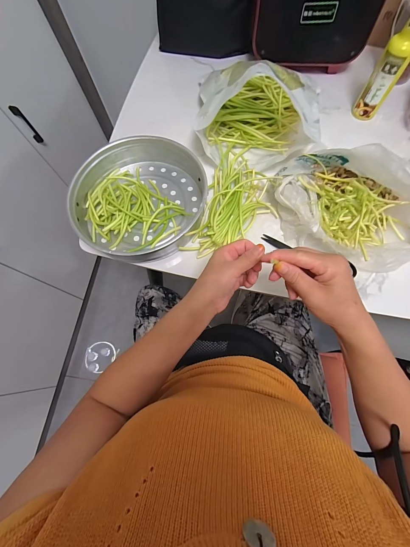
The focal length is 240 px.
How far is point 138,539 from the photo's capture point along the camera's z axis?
15.3cm

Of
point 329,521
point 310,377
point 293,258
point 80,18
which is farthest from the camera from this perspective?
point 80,18

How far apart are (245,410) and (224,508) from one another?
0.315 ft

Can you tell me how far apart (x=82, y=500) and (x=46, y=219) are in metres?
0.910

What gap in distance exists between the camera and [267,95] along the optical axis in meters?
0.517

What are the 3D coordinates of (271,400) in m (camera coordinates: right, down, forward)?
(0.078, 0.148, 0.282)

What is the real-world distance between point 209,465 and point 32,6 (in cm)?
118.4

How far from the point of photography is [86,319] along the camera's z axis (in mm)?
1187

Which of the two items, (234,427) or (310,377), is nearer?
(234,427)

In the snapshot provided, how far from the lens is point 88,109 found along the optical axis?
1.006 metres

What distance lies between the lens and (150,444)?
219mm

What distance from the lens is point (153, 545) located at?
151 millimetres

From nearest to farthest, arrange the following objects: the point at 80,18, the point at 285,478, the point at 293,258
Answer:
the point at 285,478
the point at 293,258
the point at 80,18

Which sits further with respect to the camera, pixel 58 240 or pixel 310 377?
pixel 58 240

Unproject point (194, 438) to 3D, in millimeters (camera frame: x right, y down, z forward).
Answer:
(-10, 153, 225)

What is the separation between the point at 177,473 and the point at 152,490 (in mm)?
22

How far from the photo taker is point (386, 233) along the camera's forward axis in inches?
17.89

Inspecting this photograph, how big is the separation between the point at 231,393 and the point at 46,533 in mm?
194

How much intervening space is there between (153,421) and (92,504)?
0.082 metres

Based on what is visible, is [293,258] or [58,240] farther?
[58,240]

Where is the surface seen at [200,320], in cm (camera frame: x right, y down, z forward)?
(-0.7, 6.4, 32.5)

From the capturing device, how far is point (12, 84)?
0.682 meters

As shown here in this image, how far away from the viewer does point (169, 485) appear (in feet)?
0.610
